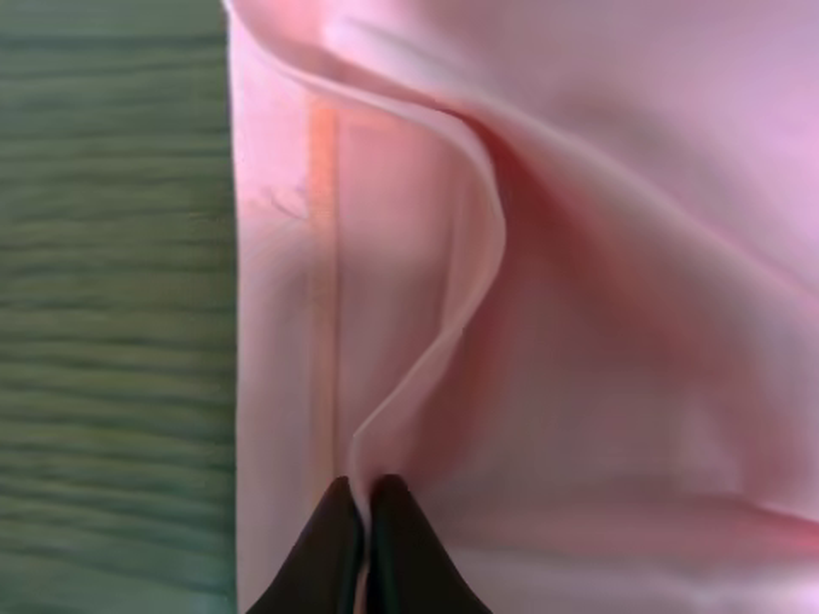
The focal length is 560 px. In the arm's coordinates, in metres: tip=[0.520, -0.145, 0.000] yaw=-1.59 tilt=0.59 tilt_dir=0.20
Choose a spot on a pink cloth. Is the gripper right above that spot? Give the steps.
Pink cloth: at (567, 186)
Going straight down, the gripper lands at: (355, 498)
Gap right in the image ≈ 0.036 m
Gap up in the image ≈ 0.055 m
Image right, in the arm's axes = (cos(yaw), sin(yaw)) = (cos(-1.59), sin(-1.59)) = (-0.019, -1.000)
Image up, in the arm's axes = (-sin(yaw), cos(yaw)) = (1.000, -0.019)
Move = gap right * image right + gap up * image up = 0.036 * (-0.019, -1.000) + 0.055 * (1.000, -0.019) = (0.054, -0.037) m
Goal = tip + move = (0.520, -0.145) + (0.054, -0.037) = (0.574, -0.182) m
Distance to move = sqrt(0.054^2 + (-0.037)^2) = 0.065 m
Lined up (within 0.02 m)? 0.065 >= 0.02, so no
